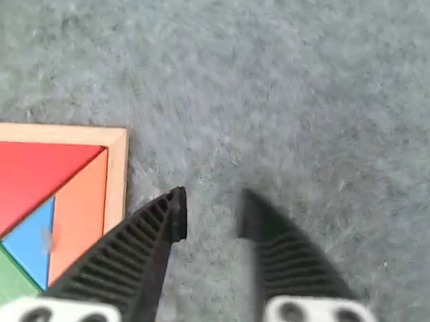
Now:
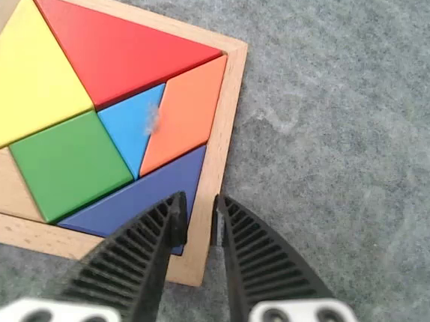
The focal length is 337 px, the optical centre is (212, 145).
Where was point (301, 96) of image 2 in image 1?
[187, 163]
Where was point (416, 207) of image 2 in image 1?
hidden
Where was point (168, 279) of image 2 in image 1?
out of view
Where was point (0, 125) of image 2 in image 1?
out of view
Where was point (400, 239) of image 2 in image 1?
hidden
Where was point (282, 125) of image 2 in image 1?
hidden
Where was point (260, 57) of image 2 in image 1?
[143, 129]
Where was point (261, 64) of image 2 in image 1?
[145, 138]
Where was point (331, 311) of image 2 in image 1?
on the gripper
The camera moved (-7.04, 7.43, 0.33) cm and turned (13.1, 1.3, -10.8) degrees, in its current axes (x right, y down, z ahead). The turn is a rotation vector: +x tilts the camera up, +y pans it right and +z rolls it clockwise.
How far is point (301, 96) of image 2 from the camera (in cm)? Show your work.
Match in image 1: (187, 163)
Lens distortion: small
With the camera's turn undone = (187, 163) rotated by (-13.1, -1.3, 10.8) degrees = (168, 236)
Parallax in y = 236 - 96 = 140 px
Pixels from centre = 236 - 145 = 91 px
Depth = (focal length * move down - pixels from centre * move ahead) / parallax = (337 * 7.43 - 91 * 0.33) / 140 = (2503.91 - 30.03) / 140 = 2473.88 / 140 = 17.7 cm
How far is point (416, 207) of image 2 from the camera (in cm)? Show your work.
Match in image 1: hidden, so can't triangulate
Estimated depth ~ 17.1 cm
